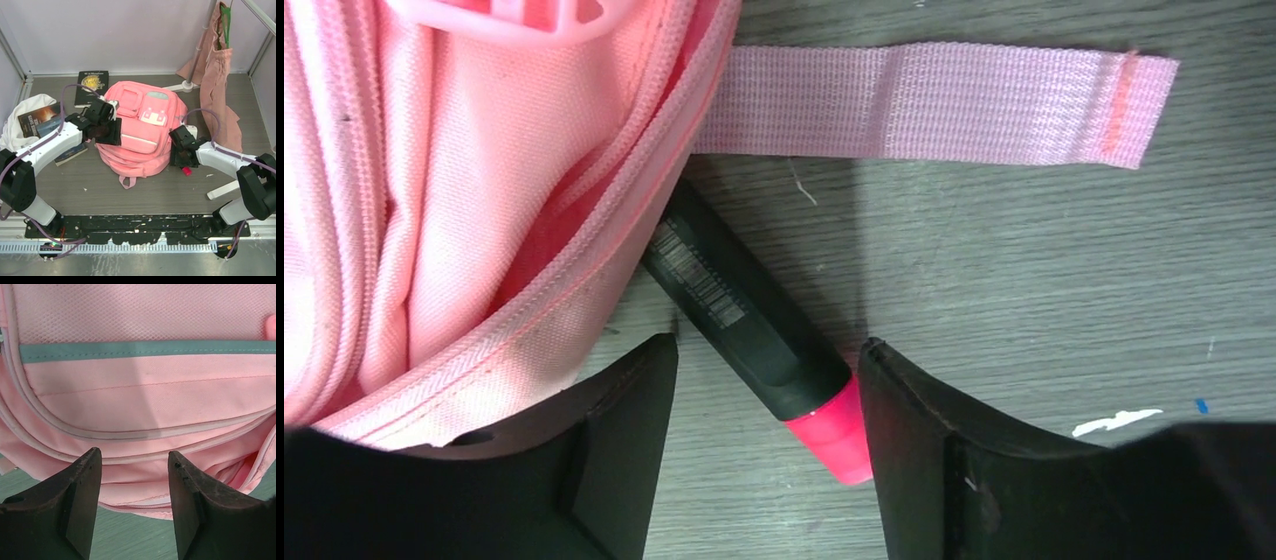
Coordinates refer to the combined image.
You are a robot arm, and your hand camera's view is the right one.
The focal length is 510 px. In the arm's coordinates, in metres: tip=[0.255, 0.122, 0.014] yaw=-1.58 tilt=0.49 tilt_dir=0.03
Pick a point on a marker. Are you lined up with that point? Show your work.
Marker: at (752, 321)
Going straight down, the gripper lands at: (764, 347)
Offset right in the image ≈ -0.003 m
Offset up in the image ≈ 0.013 m
Image right, in the arm's axes = (cos(yaw), sin(yaw)) = (cos(-1.58), sin(-1.58)) = (-0.009, -1.000)
Image up, in the arm's axes = (-sin(yaw), cos(yaw)) = (1.000, -0.009)
Move = offset right × image right + offset up × image up = -0.003 × (-0.009, -1.000) + 0.013 × (1.000, -0.009) = (0.013, 0.003) m
Target = tip + move = (0.255, 0.122) + (0.013, 0.003) = (0.268, 0.125) m
Distance to move = √(0.013² + 0.003²) = 0.013 m
Lined up (within 0.02 m)? 0.013 < 0.02, so yes
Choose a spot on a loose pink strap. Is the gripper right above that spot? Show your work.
Loose pink strap: at (937, 104)
Going straight down, the gripper lands at: (764, 347)
Offset right in the image ≈ 0.043 m
Offset up in the image ≈ 0.067 m
Image right, in the arm's axes = (cos(yaw), sin(yaw)) = (cos(-1.58), sin(-1.58)) = (-0.009, -1.000)
Image up, in the arm's axes = (-sin(yaw), cos(yaw)) = (1.000, -0.009)
Move = offset right × image right + offset up × image up = 0.043 × (-0.009, -1.000) + 0.067 × (1.000, -0.009) = (0.067, -0.044) m
Target = tip + move = (0.255, 0.122) + (0.067, -0.044) = (0.322, 0.078) m
Distance to move = √(0.067² + (-0.044)²) = 0.080 m
Lined up (within 0.02 m)? 0.080 ≥ 0.02, so no
